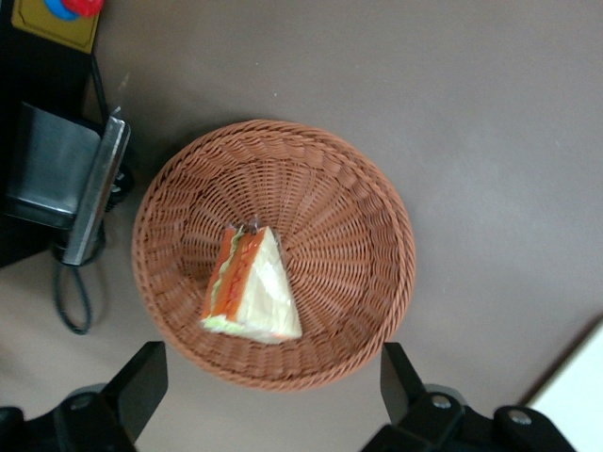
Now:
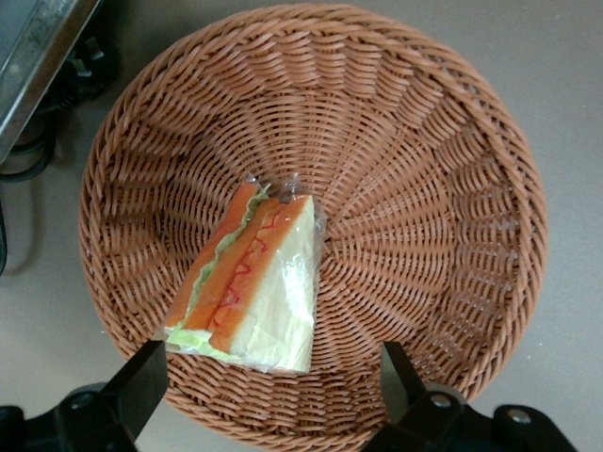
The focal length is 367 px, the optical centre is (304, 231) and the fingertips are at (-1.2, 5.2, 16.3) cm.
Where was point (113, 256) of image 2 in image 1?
[160, 294]
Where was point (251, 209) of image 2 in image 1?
[234, 244]
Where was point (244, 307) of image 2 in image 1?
[239, 298]
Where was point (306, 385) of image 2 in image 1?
[303, 346]
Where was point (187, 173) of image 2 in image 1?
[192, 231]
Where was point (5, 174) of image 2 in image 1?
[81, 262]
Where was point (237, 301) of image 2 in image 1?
[236, 296]
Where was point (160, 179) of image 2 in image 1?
[176, 239]
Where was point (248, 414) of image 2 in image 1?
[270, 372]
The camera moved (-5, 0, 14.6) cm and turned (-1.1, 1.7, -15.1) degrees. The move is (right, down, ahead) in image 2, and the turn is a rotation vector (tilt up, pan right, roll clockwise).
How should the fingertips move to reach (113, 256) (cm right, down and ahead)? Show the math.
Same point in image 1: (160, 294)
Lens distortion: small
Corrected for the turn = (160, 294) rotated by (1.1, -1.7, 15.1) degrees = (137, 246)
Shift in x = 137 − 113 = 24 px
Pixels from centre = 137 − 304 = -167 px
Depth = (focal length × move right − pixels from centre × move ahead) ÷ shift = (367 × (-5) − (-167) × 14.6) ÷ 24 = (-1835 − (-2438.2)) ÷ 24 = 603.2 ÷ 24 = 25.1 cm
Right of the camera = (x − centre x) × depth ÷ focal length = (113 − 304) × 25.1 ÷ 367 = -13.1 cm
Down from the camera = (y − centre y) × depth ÷ focal length = (256 − 231) × 25.1 ÷ 367 = 1.7 cm
Offset = (right, down, depth) − fingertips = (-13.1, 1.7, 25.1) − (-1.2, 5.2, 16.3) = (-11.9, -3.5, 8.8) cm
Would the fingertips close on that exact spot? no
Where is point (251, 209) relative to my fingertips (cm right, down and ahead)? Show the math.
Same point in image 1: (234, 244)
Lens distortion: small
Corrected for the turn = (234, 244) rotated by (1.1, -1.7, 15.1) degrees = (223, 217)
Shift in x = 223 − 251 = -28 px
Pixels from centre = 223 − 304 = -81 px
Depth = (focal length × move right − pixels from centre × move ahead) ÷ shift = (367 × (-5) − (-81) × 14.6) ÷ (-28) = (-1835 − (-1182.6)) ÷ (-28) = -652.4 ÷ (-28) = 23.3 cm
Right of the camera = (x − centre x) × depth ÷ focal length = (251 − 304) × 23.3 ÷ 367 = -3.4 cm
Down from the camera = (y − centre y) × depth ÷ focal length = (209 − 231) × 23.3 ÷ 367 = -1.4 cm
Offset = (right, down, depth) − fingertips = (-3.4, -1.4, 23.3) − (-1.2, 5.2, 16.3) = (-2.2, -6.6, 7.0) cm
Would the fingertips close on that exact spot? no
